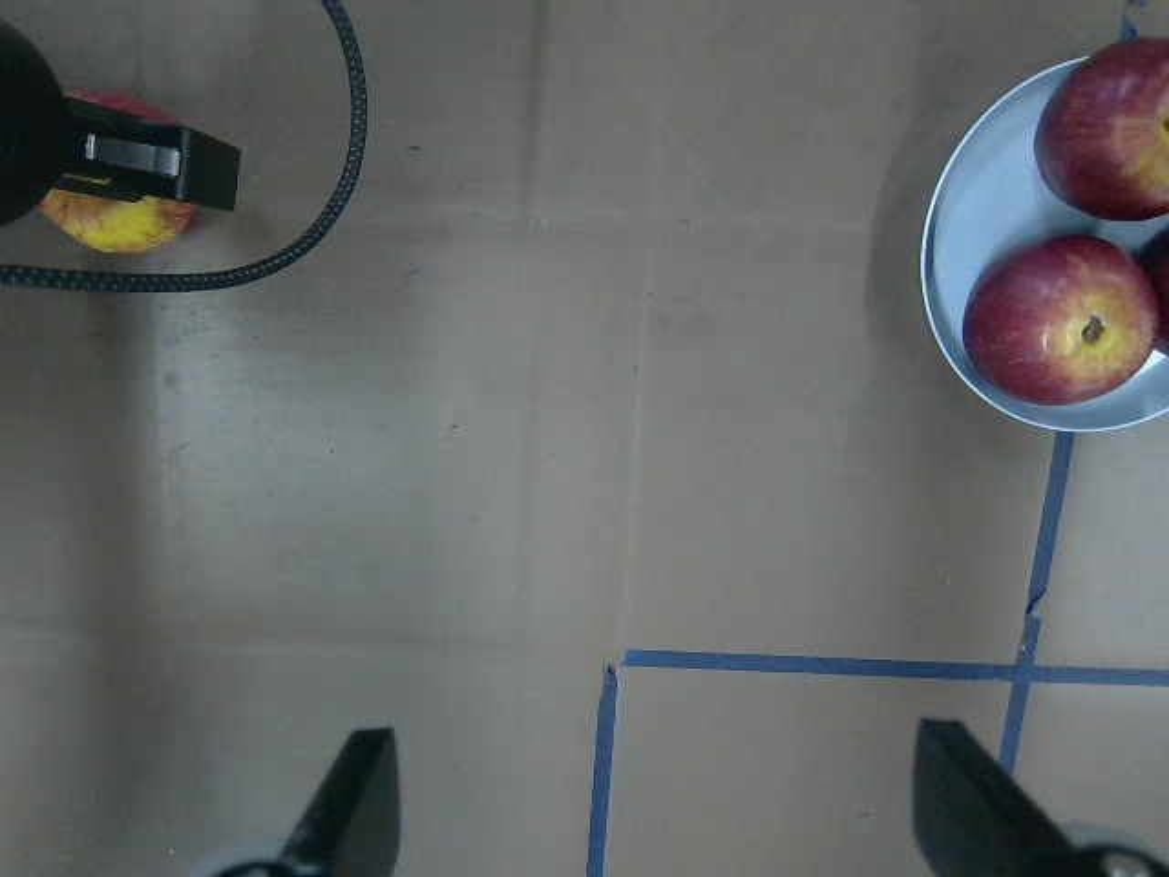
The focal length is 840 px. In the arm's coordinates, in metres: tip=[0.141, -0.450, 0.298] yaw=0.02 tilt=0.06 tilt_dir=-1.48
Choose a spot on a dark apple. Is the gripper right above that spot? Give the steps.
Dark apple: pixel (1062, 315)
Going straight down, the gripper lands at: (610, 464)
Gap right in the image ~ 0.200 m
Gap up in the image ~ 0.076 m
Image right, in the arm's axes = (cos(yaw), sin(yaw)) = (cos(0.02), sin(0.02)) = (1.000, 0.020)
Image up, in the arm's axes = (-sin(yaw), cos(yaw)) = (-0.020, 1.000)
Move = gap right * image right + gap up * image up = 0.200 * (1.000, 0.020) + 0.076 * (-0.020, 1.000) = (0.198, 0.080) m
Goal = tip + move = (0.141, -0.450) + (0.198, 0.080) = (0.339, -0.370) m
Distance to move = sqrt(0.198**2 + 0.080**2) = 0.214 m
Lined up (within 0.02 m)? 0.214 >= 0.02, so no
